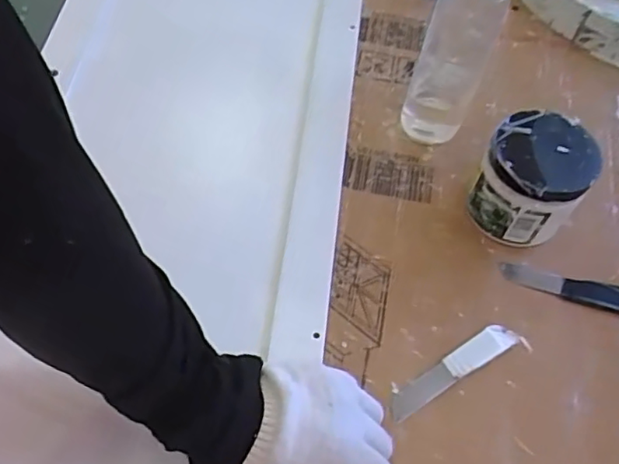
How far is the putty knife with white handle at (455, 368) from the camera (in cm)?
45.3
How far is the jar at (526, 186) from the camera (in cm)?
49.1
